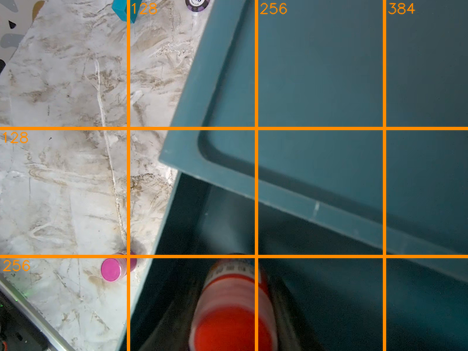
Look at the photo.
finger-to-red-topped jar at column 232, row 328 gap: 3.0 cm
